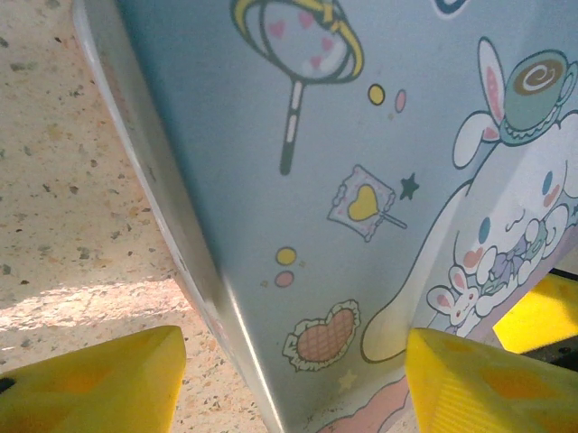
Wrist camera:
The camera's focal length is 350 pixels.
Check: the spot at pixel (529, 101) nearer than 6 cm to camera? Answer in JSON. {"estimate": false}
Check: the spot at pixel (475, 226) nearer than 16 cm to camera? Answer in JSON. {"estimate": true}
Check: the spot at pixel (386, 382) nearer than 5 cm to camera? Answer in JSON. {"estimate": false}
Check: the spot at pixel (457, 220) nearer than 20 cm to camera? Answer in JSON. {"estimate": true}
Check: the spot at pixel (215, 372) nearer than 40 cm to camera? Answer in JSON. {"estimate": true}
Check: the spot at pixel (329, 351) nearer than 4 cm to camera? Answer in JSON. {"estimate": false}
